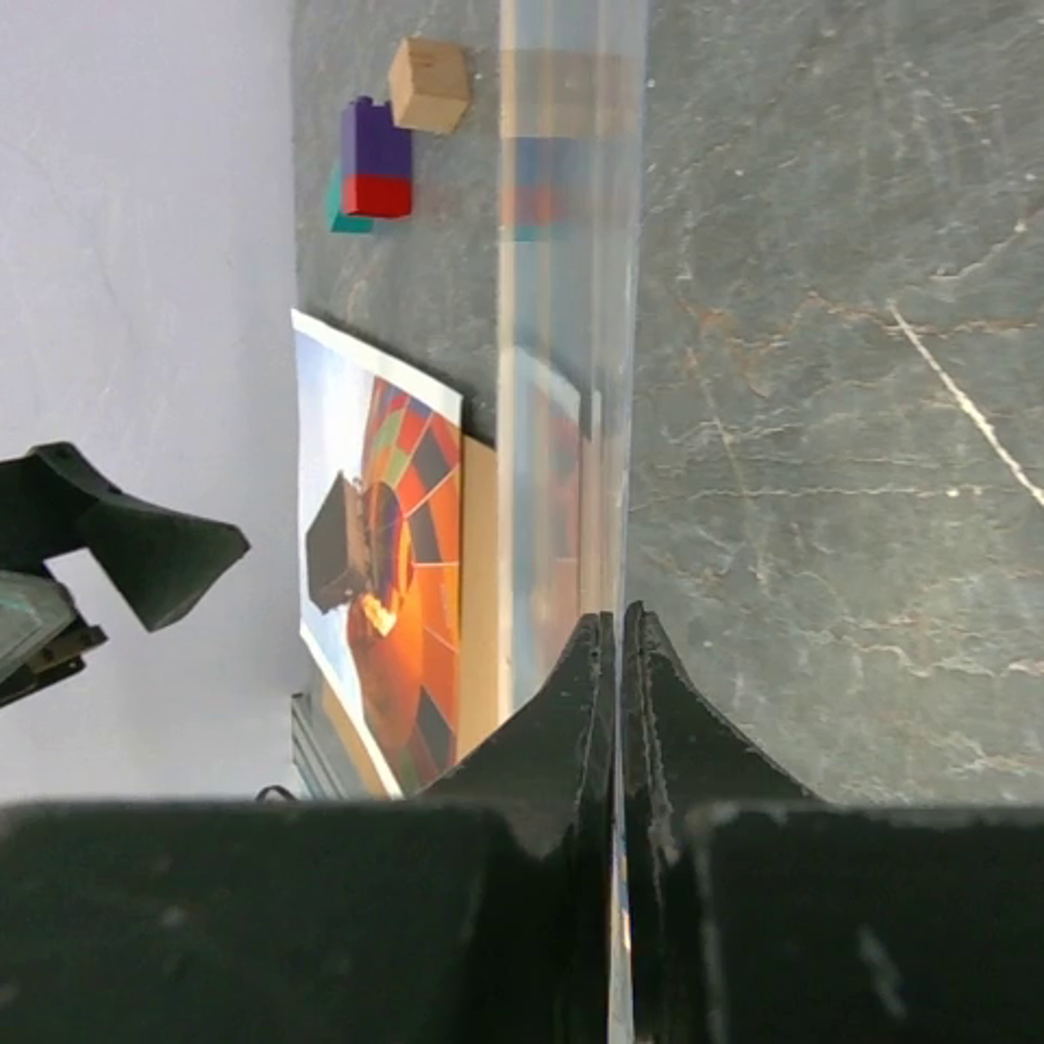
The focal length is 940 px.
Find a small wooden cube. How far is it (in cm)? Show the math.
Position in the image: (427, 66)
Opposite edges: (390, 85), (468, 85)
Apparent size = 468 − 390 = 78 px
Real size ≈ 3.7 cm
Distance = focal length × real size / apparent size = 940 × 3.7 / 78 = 44.6 cm
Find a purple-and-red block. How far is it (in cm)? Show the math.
Position in the image: (362, 157)
Opposite edges: (377, 105), (377, 216)
Apparent size = 216 − 105 = 111 px
Real size ≈ 5.9 cm
Distance = focal length × real size / apparent size = 940 × 5.9 / 111 = 50.0 cm
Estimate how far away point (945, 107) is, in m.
0.21
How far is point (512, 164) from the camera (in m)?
0.42
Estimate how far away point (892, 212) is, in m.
0.23
